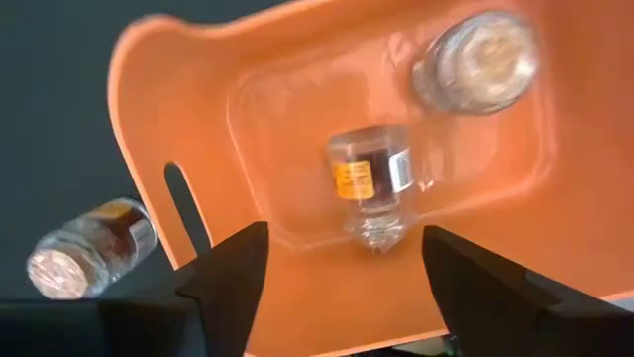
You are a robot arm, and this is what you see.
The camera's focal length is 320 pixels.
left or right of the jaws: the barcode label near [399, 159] right
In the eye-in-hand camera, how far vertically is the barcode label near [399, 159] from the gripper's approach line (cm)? 0.9cm up
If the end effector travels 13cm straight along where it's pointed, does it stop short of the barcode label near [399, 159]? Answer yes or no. no
